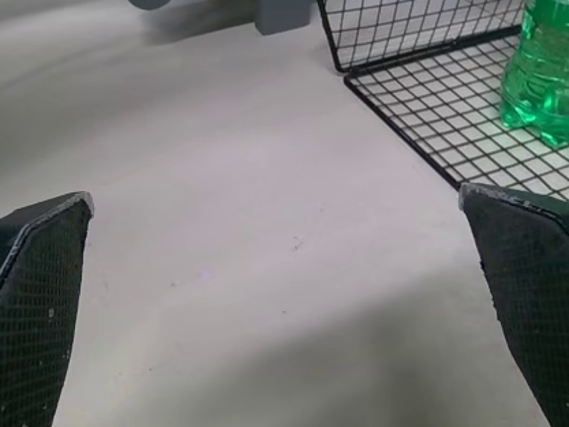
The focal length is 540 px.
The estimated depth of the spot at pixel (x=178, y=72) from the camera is 35.0 cm.
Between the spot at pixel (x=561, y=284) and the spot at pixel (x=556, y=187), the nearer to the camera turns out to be the spot at pixel (x=561, y=284).
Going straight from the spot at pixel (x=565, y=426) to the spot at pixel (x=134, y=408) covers 14.5 cm.
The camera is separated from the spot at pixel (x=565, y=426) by 7.9 cm.
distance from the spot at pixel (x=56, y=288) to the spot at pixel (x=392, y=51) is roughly 33.3 cm
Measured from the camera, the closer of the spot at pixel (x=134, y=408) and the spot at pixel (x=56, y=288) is the spot at pixel (x=56, y=288).
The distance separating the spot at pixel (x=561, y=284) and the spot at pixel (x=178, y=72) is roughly 31.1 cm.
